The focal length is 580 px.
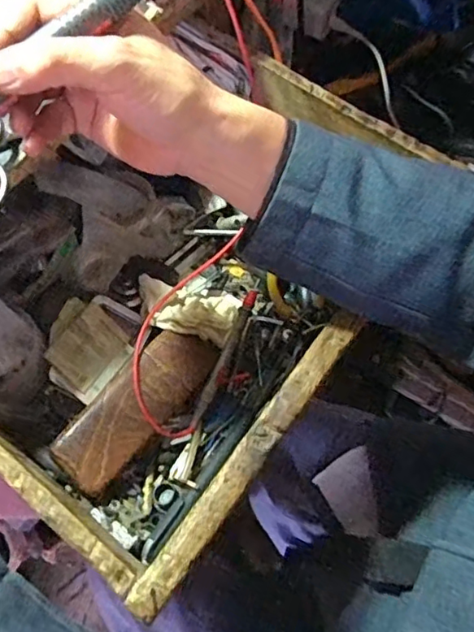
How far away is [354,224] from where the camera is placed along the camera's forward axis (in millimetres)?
346

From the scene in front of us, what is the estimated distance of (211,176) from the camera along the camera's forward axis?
0.338 m

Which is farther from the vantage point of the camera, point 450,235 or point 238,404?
point 238,404

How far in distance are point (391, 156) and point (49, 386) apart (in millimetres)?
315

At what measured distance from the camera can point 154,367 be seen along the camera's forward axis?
46.3cm

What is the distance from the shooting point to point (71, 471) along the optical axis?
428 millimetres

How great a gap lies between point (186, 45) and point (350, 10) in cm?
34.5

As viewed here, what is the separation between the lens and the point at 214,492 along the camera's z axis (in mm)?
370

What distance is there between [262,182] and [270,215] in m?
0.021

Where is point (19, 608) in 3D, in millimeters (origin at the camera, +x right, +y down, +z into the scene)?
(-95, 126, 255)

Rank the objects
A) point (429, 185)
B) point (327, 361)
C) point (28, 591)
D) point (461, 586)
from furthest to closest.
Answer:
point (327, 361), point (429, 185), point (461, 586), point (28, 591)

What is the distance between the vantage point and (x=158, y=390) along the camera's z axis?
0.459 m

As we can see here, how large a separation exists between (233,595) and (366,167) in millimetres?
405

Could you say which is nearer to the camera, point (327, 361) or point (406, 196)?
point (406, 196)

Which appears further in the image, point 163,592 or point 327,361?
point 327,361

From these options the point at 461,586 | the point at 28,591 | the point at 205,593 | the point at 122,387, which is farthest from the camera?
the point at 205,593

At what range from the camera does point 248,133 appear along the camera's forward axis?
0.316m

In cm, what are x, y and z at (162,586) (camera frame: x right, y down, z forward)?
(-4.5, 15.6, 35.0)

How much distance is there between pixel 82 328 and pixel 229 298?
5.45 inches

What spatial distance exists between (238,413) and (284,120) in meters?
0.249

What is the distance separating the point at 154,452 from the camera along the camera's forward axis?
47.1 cm

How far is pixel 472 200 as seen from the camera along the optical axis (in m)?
0.361

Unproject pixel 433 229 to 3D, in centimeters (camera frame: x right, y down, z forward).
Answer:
(11.6, -5.3, 35.2)
